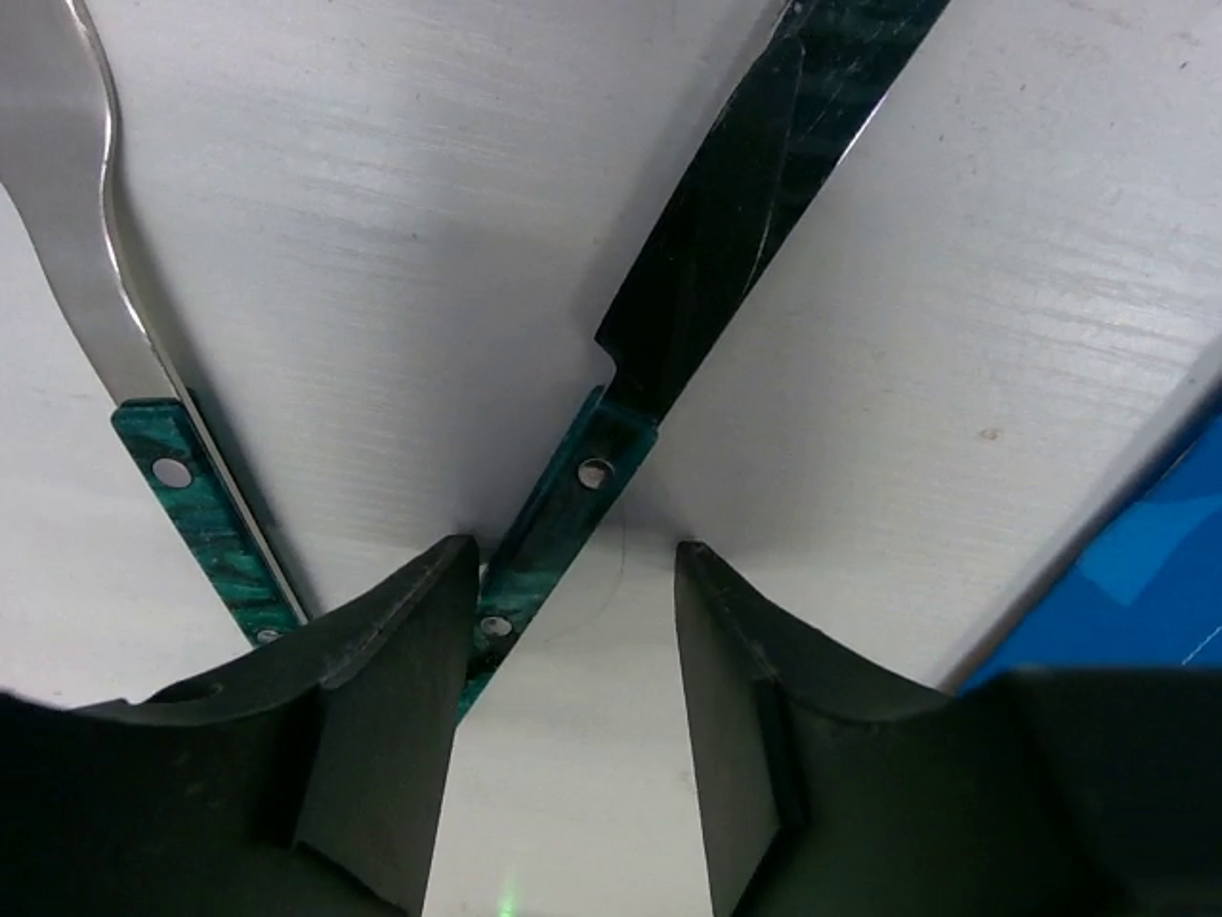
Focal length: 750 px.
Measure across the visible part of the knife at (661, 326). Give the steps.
Physical span ≈ 1.7 cm
Opposite edges: (617, 296), (706, 356)
Span in the image = √((706 − 617)² + (356 − 296)²) = 107 px
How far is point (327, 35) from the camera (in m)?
0.09
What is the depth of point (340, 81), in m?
0.10
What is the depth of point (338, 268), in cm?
11.2
